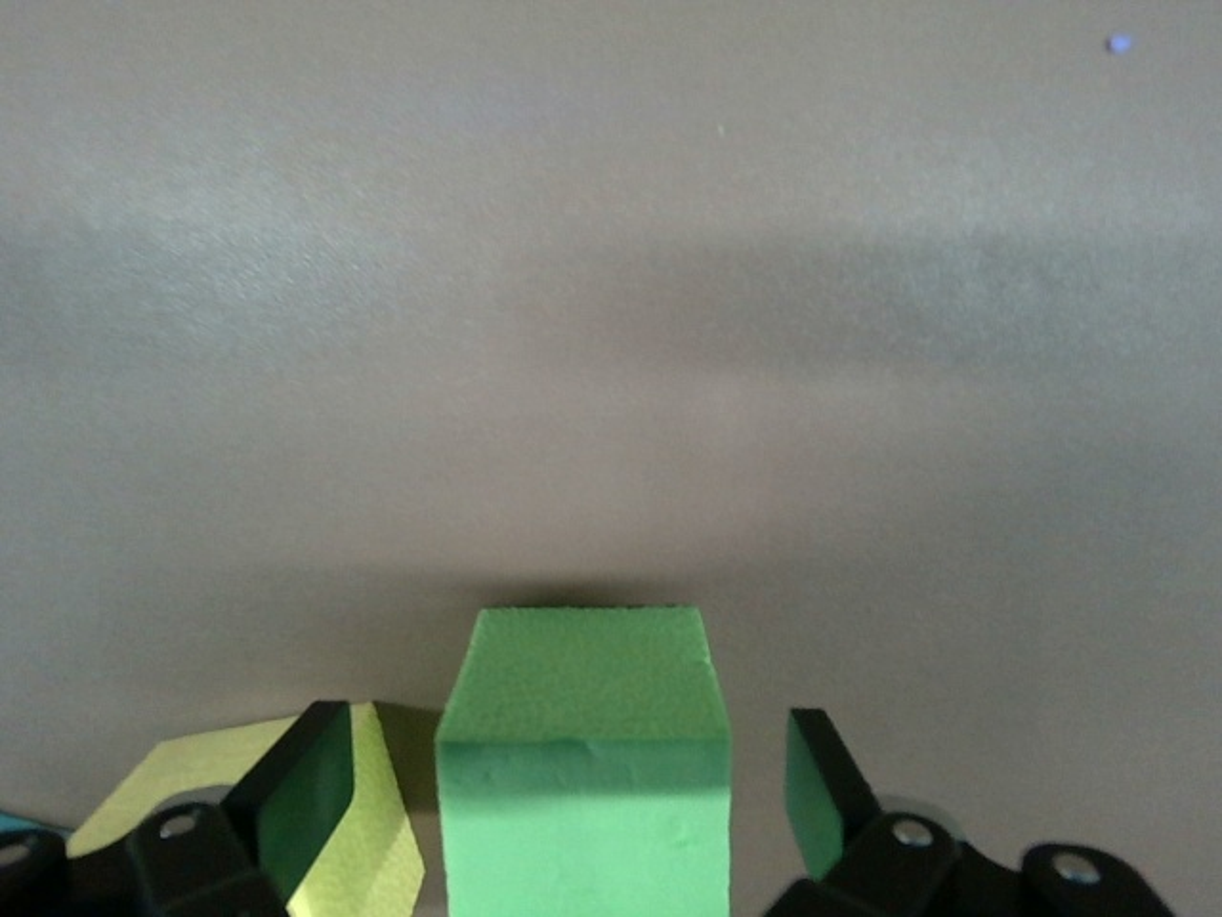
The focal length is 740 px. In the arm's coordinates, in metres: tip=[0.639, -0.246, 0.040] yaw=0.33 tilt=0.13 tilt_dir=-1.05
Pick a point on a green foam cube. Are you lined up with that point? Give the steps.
Green foam cube: at (583, 734)
Going straight down, the gripper lands at: (570, 746)
Gap right in the picture ≈ 0.003 m
Gap up in the picture ≈ 0.009 m
Picture right, in the arm's axes = (cos(yaw), sin(yaw)) = (cos(0.33), sin(0.33)) = (0.946, 0.324)
Picture up, in the arm's axes = (-sin(yaw), cos(yaw)) = (-0.324, 0.946)
Move = gap right × picture right + gap up × picture up = 0.003 × (0.946, 0.324) + 0.009 × (-0.324, 0.946) = (0.000, 0.009) m
Target = tip + move = (0.639, -0.246) + (0.000, 0.009) = (0.639, -0.237) m
Length of the move = √(0.000² + 0.009²) = 0.009 m
Lined up (within 0.02 m)? 0.009 < 0.02, so yes
